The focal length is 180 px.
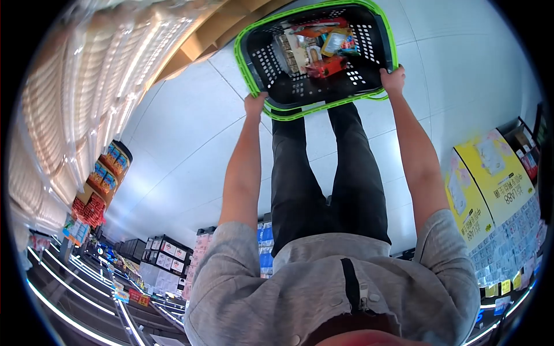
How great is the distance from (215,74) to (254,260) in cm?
106.0

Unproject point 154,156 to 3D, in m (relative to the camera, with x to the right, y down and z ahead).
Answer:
(-1.279, -0.229, 1.476)

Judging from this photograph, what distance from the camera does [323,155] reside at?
126.4 cm

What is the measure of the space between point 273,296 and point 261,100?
1.634 feet

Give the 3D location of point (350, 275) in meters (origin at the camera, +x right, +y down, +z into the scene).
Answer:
(0.099, 0.135, 0.208)

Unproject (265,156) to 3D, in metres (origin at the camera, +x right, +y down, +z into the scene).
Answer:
(-0.099, -0.156, 1.198)

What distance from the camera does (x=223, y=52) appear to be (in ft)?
2.570

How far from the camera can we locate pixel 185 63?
526 mm

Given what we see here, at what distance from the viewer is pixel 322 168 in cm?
133.0

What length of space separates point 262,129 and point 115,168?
5.027ft

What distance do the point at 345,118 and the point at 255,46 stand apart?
0.463 metres

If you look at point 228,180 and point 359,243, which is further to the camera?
point 359,243

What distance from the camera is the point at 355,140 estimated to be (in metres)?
0.596

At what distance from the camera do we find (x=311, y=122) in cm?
110.5

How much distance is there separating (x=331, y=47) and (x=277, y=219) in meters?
0.766

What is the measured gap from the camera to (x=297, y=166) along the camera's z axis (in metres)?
0.614

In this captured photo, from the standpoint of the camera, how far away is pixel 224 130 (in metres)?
1.260

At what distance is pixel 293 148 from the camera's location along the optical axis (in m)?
0.662

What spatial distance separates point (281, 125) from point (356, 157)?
36.6cm
